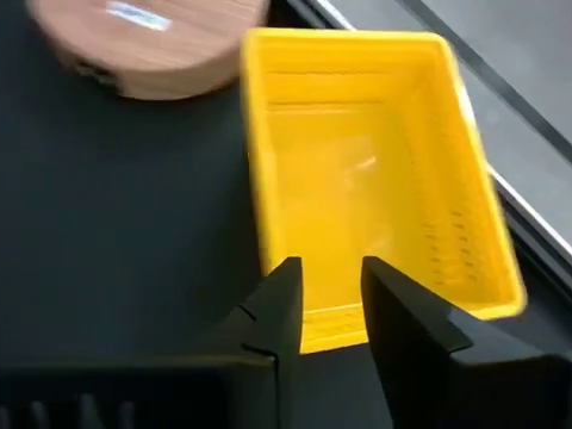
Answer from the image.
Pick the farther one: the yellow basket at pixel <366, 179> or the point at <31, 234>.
the yellow basket at pixel <366, 179>

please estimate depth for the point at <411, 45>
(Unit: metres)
0.218m

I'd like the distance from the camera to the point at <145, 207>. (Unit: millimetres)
234mm

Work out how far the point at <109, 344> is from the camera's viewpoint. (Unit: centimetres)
21.1cm

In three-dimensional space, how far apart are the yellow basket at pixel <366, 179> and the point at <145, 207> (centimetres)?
14.0cm

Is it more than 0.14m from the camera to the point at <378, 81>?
yes

